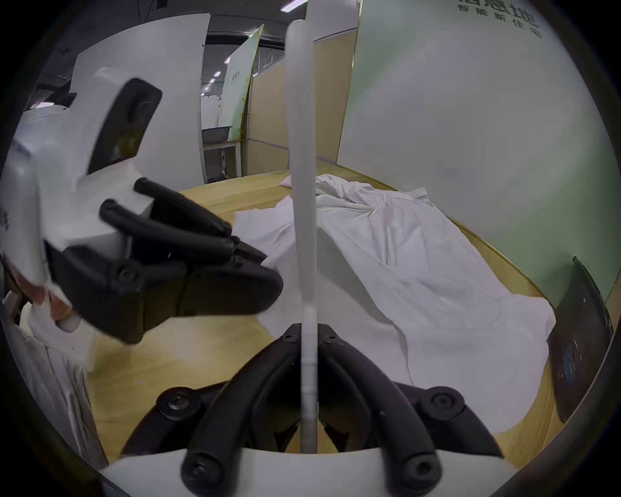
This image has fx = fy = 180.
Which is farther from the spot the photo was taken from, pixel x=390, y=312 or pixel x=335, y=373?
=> Pixel x=390, y=312 sits farther back.
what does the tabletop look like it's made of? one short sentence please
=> it looks like wood or a wood-effect surface.
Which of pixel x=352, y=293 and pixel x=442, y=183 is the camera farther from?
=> I think pixel x=442, y=183.
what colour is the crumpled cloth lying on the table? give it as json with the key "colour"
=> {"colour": "white"}
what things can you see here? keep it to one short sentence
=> two grippers, a long thin upright object, a crumpled piece of fabric, a round-edged table and some partition panels.
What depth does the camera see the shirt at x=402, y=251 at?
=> Its depth is about 27.1cm.
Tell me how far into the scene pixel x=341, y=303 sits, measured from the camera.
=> Around 19.4cm.
